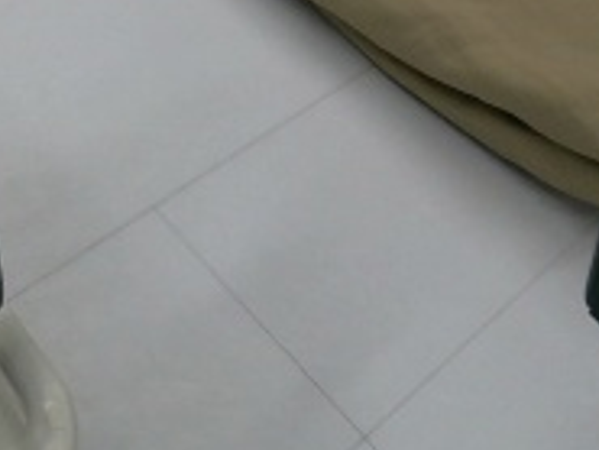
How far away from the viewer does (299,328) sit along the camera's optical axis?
0.641 feet

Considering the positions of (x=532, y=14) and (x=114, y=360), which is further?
(x=532, y=14)

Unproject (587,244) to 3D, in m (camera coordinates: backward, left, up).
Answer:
(-0.227, -0.090, -0.006)

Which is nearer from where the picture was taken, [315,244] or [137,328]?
[137,328]

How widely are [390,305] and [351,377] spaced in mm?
26

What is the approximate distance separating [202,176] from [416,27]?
3.31 inches

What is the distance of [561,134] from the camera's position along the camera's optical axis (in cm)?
21.1

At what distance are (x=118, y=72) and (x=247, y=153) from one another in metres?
0.055

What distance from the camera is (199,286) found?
19.8 cm

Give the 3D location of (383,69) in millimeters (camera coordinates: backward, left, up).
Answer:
(-253, -29, 55)

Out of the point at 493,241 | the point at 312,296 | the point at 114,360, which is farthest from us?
the point at 493,241

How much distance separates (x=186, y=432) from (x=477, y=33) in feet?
0.482

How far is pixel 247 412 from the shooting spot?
180mm

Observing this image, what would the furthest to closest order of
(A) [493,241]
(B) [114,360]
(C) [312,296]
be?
(A) [493,241] → (C) [312,296] → (B) [114,360]

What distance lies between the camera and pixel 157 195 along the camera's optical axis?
21.3 cm

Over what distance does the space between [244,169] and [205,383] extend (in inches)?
2.84

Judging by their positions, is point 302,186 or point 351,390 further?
point 302,186

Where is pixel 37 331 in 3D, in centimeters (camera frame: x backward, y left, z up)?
(-18.3, 7.1, -2.9)

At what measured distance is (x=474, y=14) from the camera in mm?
225

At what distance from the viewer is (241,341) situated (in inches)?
7.51

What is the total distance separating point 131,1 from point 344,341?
0.151 meters

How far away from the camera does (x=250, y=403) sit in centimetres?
18.2

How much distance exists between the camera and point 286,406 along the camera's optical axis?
0.183 metres
